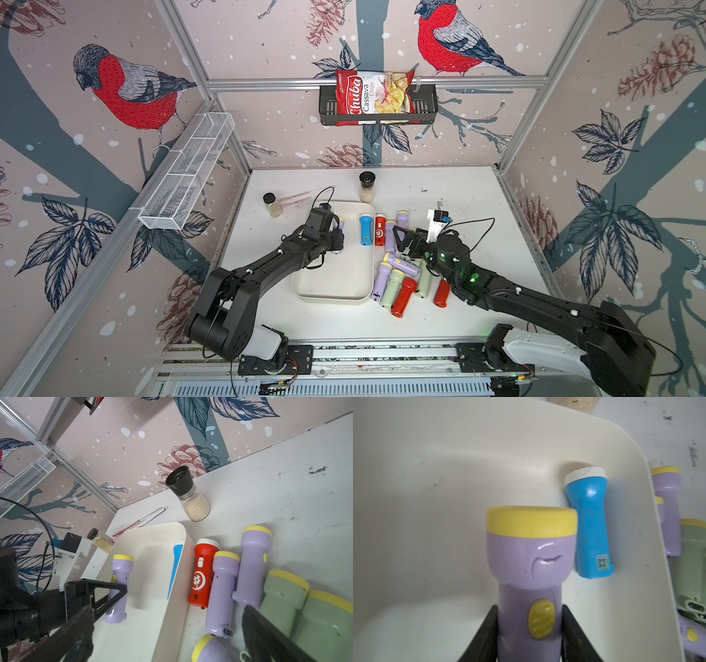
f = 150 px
the red flashlight at 202,575 camera range: 27 cm
depth margin the surface at 95,559 over the surface at 68,627: 54 cm
depth of the surface at 15,629: 19 cm
depth reading for the surface at 113,654: 32 cm
